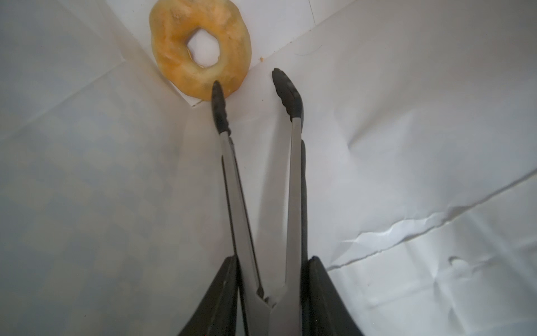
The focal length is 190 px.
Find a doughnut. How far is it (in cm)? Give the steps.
Pixel: (178, 18)
Endpoints: (152, 50), (251, 50)
Apparent size = 251 − 152 = 99 px
Physical size ≈ 9.5 cm
Distance = focal length × physical size ÷ apparent size = 190 × 9.5 ÷ 99 = 18.2 cm
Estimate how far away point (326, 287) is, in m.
0.067
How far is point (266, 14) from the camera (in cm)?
20.4
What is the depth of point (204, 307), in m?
0.061
